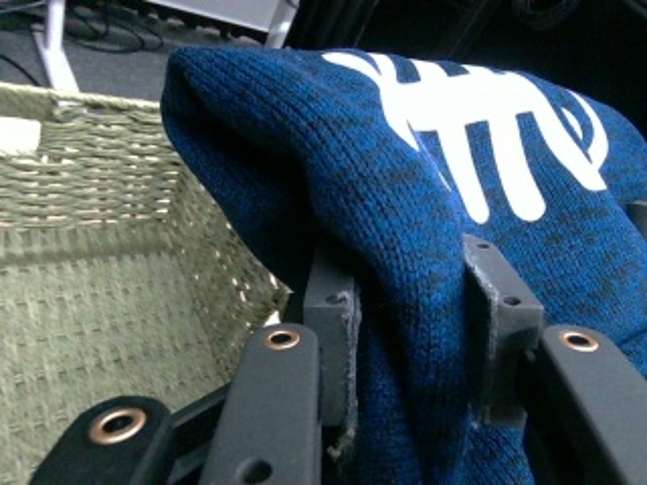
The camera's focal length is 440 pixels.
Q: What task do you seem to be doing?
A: Picking up or moving a fabric item
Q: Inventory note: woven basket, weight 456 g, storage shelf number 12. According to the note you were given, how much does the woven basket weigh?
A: 456 g
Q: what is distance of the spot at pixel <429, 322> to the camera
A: 3.2 in
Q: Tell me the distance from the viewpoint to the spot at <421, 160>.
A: 3.5 in
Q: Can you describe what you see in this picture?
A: Your dark grey gripper is holding a blue knitted fabric item with a white printed design, beside a woven basket, with cables on the floor in the background.
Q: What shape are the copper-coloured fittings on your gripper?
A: Round, like rings
